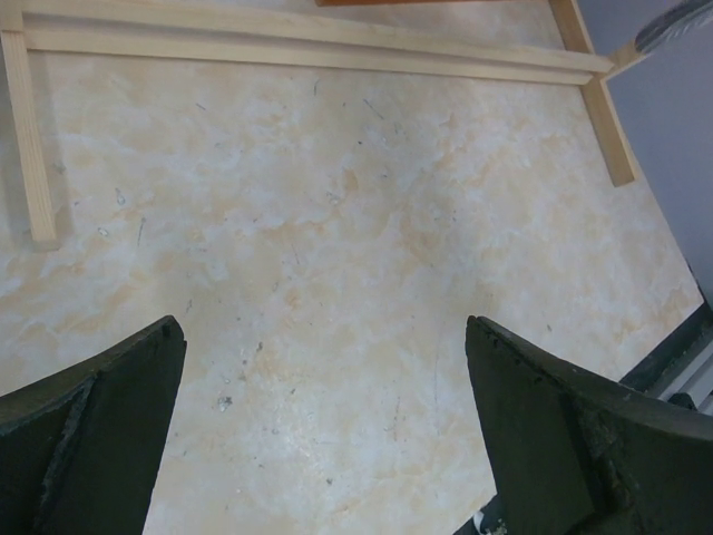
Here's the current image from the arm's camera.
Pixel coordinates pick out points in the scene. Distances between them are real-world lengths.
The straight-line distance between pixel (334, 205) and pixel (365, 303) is 8.0 cm.
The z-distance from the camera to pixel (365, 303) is 36.9 cm.
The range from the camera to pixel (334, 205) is 37.6 cm.
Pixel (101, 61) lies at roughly 30.8 cm from the camera.
